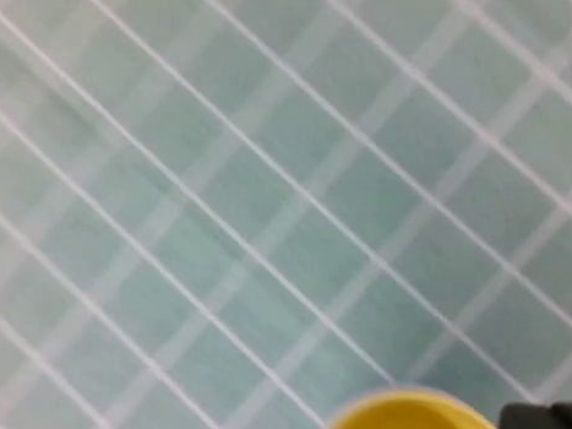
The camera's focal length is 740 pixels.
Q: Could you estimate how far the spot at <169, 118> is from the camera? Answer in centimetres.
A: Maybe 38.8 cm.
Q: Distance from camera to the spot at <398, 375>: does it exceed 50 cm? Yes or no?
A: No
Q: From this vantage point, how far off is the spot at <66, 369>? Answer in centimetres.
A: Roughly 38.1 cm.
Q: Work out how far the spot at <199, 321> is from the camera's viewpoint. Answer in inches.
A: Around 14.9 in.
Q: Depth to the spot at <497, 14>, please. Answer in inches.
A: Roughly 15.0 in.
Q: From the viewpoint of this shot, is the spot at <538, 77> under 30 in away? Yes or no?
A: Yes
